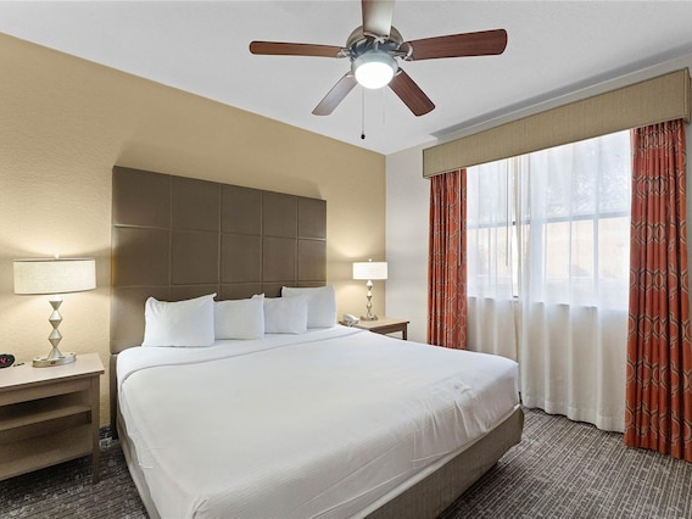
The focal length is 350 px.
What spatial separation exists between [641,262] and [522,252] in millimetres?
933

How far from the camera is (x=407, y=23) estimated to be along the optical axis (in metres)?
2.17

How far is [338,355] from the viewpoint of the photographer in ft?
8.01

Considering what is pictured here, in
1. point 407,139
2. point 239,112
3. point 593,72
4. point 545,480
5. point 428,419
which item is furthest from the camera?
point 407,139

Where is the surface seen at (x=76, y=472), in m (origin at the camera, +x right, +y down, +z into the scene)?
(-1.68, 1.32, 2.17)

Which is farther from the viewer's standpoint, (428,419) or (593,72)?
(593,72)

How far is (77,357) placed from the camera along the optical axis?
7.93 feet

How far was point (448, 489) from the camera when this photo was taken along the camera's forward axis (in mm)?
1702

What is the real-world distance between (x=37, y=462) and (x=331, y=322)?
2.25 metres

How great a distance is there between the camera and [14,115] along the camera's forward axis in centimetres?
235

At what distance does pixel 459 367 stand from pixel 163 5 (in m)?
2.78

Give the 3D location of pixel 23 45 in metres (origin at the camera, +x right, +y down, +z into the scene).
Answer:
(-2.19, -1.45, 2.38)

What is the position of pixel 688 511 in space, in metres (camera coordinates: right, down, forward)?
(1.83, 1.35, 1.86)

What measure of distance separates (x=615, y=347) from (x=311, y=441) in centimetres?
273

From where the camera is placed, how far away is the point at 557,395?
3.10 meters

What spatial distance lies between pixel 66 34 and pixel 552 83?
3593 mm

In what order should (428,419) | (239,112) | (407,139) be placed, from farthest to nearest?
(407,139), (239,112), (428,419)

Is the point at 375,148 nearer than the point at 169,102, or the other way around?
the point at 169,102

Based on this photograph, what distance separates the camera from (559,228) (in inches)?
122

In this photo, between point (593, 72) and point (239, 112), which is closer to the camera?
point (593, 72)

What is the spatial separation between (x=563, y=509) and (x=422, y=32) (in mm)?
2917

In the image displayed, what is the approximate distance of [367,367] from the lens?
2.15m

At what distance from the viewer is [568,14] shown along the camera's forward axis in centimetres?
208
